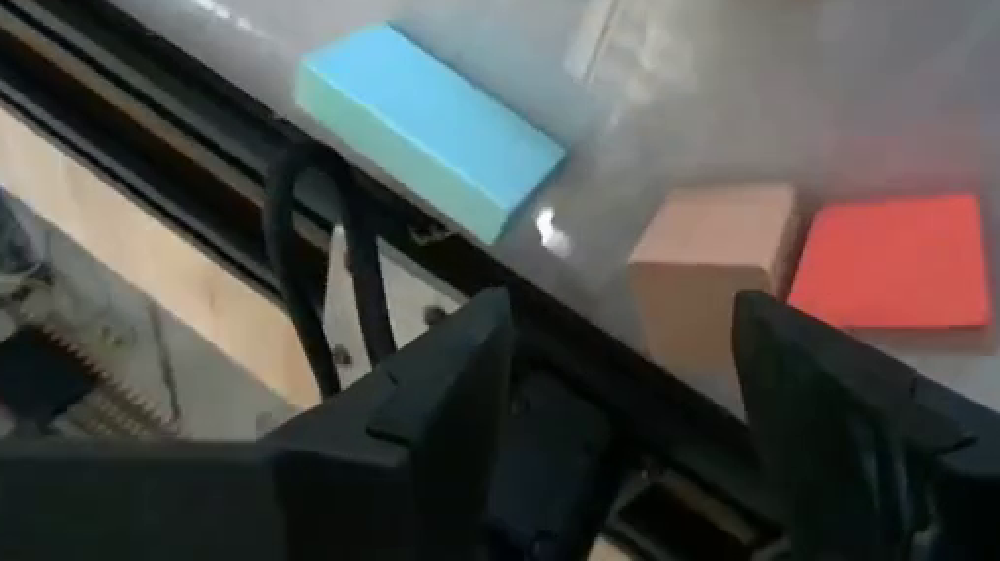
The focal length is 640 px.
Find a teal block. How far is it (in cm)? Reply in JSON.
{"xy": [378, 91], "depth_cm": 14.5}
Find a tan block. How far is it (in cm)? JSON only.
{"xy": [711, 252], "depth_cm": 12.5}
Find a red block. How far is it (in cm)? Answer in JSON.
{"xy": [890, 268], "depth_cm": 11.5}
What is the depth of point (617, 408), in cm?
17.4
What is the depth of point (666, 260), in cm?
12.7
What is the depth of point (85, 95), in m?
0.218
